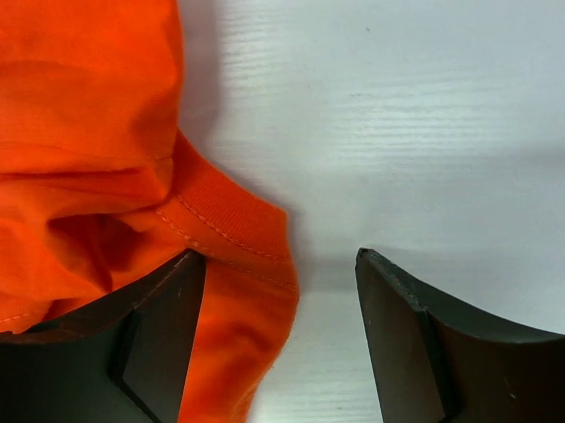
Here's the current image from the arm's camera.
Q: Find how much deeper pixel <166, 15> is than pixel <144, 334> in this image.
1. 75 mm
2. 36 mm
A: 2
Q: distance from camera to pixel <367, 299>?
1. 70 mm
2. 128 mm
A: 2
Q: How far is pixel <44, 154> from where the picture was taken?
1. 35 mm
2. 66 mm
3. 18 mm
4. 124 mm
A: 4
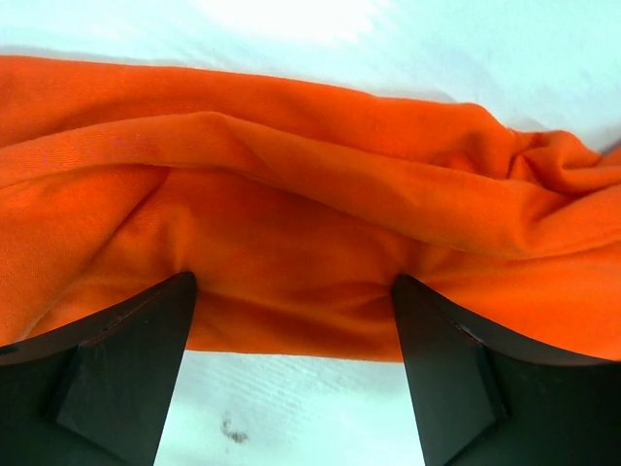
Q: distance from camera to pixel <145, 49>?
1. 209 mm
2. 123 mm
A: 2
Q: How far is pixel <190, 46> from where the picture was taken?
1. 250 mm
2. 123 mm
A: 2
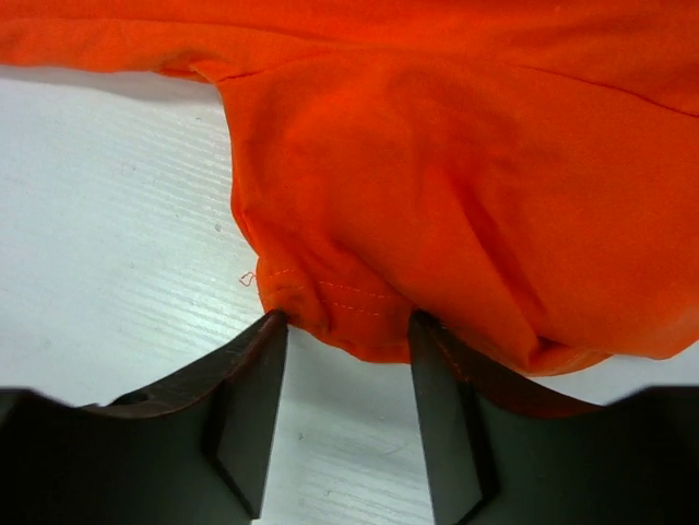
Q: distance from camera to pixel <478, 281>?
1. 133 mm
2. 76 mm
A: 1
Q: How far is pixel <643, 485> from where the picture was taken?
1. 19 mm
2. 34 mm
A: 2
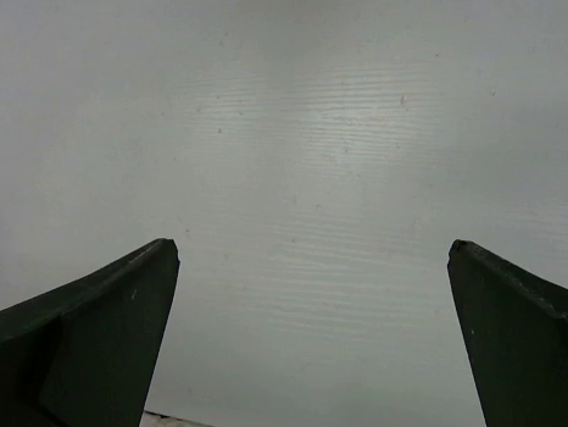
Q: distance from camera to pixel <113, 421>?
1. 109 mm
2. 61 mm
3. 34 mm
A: 1
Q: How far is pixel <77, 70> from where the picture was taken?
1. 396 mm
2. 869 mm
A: 1
